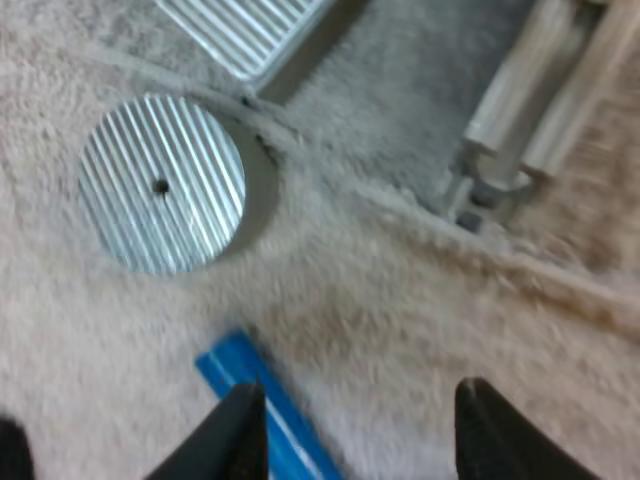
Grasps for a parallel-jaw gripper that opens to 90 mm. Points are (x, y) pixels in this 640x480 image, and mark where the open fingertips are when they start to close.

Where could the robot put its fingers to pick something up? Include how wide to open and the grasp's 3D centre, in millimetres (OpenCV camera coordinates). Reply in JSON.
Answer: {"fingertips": [[97, 111], [269, 272]], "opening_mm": 72, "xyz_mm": [-44, -18, 186]}

